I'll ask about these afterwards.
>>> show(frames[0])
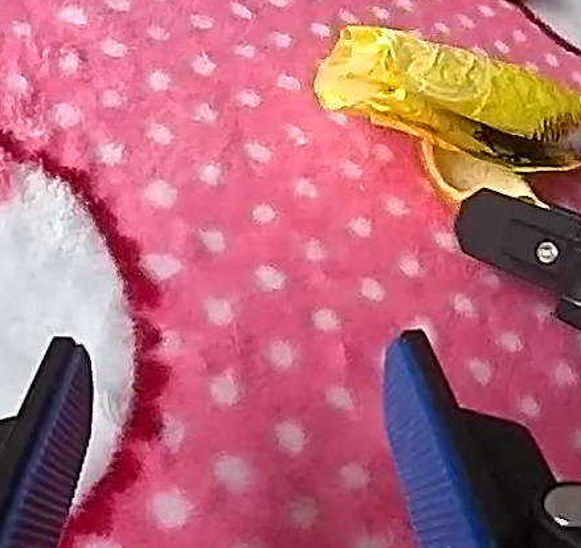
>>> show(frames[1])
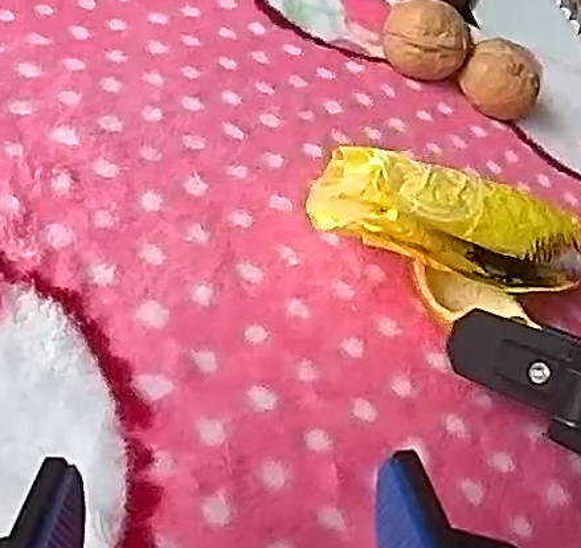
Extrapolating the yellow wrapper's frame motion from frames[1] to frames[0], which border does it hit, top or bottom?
Top.
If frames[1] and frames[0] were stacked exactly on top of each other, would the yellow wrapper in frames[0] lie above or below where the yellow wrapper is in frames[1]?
Above.
